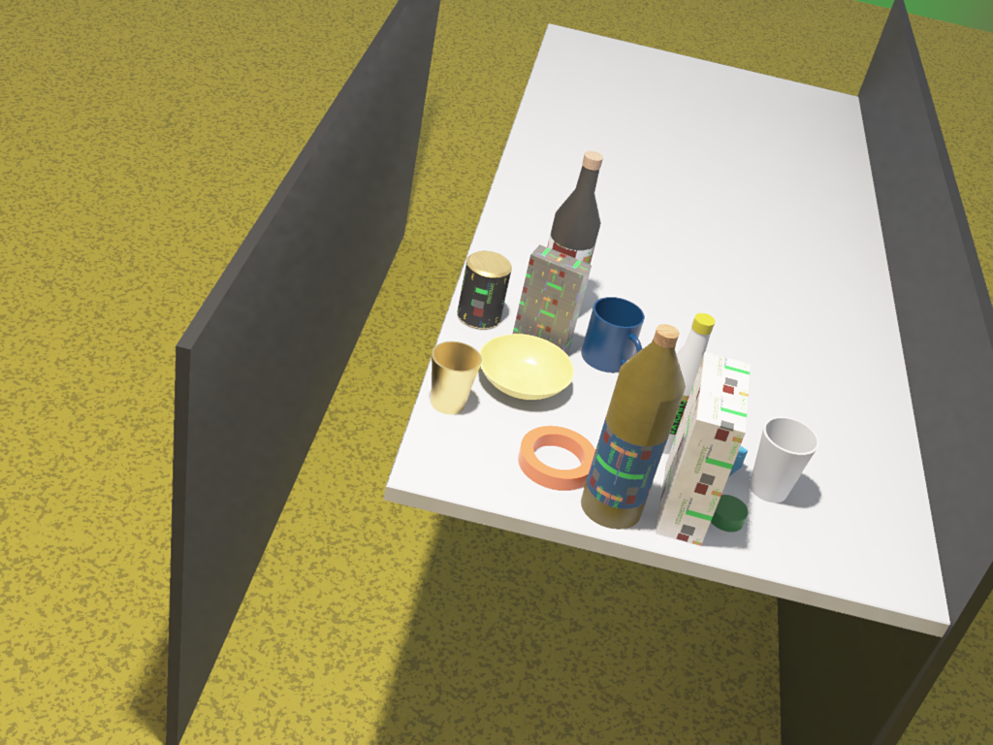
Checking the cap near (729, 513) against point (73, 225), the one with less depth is the cap near (729, 513).
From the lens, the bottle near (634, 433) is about 1.62 m away.
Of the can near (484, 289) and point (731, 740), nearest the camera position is the can near (484, 289).
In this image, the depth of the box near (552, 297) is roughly 1.95 m.
